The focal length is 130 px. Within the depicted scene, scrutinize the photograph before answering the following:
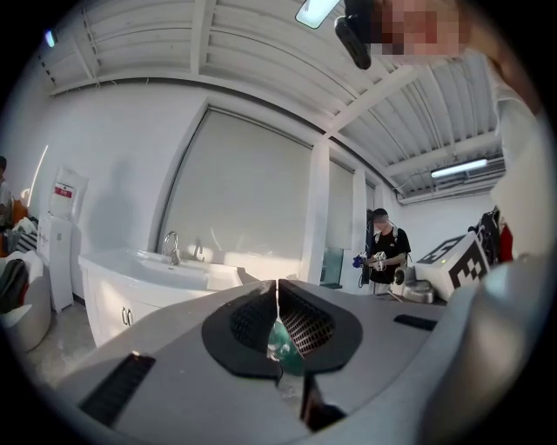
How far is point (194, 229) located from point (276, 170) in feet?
3.43

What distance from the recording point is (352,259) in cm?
184.8

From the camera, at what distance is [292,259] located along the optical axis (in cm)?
142.5

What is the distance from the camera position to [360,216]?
1.86 m

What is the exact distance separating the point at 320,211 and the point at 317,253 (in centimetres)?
48.5

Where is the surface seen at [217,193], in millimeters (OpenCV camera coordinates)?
(-571, -263, 1142)

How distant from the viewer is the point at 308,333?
7.1 centimetres

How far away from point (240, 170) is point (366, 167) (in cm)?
217.4

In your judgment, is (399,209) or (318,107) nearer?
(318,107)

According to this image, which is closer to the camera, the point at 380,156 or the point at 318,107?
the point at 318,107

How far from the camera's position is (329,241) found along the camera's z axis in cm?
168.3

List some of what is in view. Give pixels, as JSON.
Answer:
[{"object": "person", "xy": [383, 251]}, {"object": "vanity", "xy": [130, 295]}]

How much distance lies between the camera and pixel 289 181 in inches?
58.92

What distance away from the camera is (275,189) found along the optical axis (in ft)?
4.62

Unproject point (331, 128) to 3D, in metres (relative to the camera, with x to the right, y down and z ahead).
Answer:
(0.695, -1.232, 1.440)

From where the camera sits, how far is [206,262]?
1049mm

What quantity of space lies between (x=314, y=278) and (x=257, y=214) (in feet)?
3.12

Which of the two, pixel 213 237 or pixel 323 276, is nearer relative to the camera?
pixel 213 237
